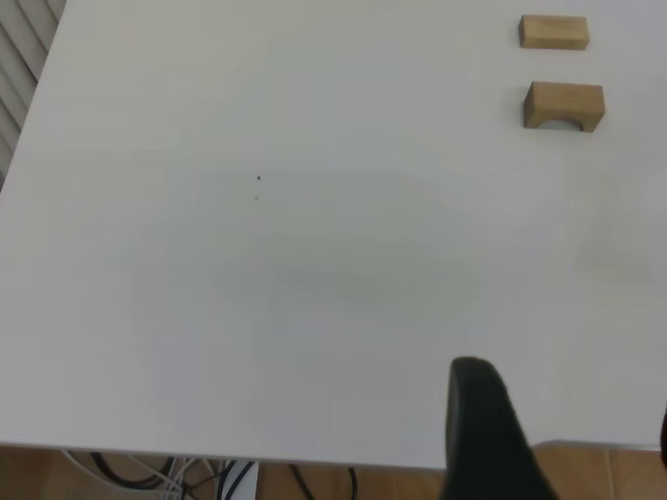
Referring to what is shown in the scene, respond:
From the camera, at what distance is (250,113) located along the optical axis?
23.35 inches

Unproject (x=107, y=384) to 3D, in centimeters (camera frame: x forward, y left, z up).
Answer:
(47.7, 17.2, -9.5)

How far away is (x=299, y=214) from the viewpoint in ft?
1.783

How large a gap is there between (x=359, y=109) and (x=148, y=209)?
0.211 metres

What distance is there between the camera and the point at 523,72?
0.613m

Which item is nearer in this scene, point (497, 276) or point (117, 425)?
point (117, 425)

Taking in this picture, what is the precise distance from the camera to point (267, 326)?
0.497m

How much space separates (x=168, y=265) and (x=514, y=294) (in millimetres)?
279

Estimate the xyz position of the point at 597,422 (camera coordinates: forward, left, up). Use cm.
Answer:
(46.2, -18.4, -11.8)

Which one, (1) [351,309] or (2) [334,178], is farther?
(2) [334,178]

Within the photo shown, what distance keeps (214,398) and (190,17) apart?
39.3cm

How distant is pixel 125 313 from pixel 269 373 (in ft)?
0.411

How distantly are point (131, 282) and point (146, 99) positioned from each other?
0.190 m

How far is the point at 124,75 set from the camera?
2.014 ft

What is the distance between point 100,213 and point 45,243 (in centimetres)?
5.0

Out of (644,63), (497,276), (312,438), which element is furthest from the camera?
(644,63)

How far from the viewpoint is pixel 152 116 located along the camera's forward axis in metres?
0.592

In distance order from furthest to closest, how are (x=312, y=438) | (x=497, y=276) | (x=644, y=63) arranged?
(x=644, y=63), (x=497, y=276), (x=312, y=438)

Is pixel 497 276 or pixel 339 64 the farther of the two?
pixel 339 64

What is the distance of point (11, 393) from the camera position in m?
0.475

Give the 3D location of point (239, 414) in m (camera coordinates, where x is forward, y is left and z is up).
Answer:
(0.466, 0.074, -0.114)

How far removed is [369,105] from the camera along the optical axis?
59.6 cm

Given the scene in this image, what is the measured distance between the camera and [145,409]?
18.43 inches
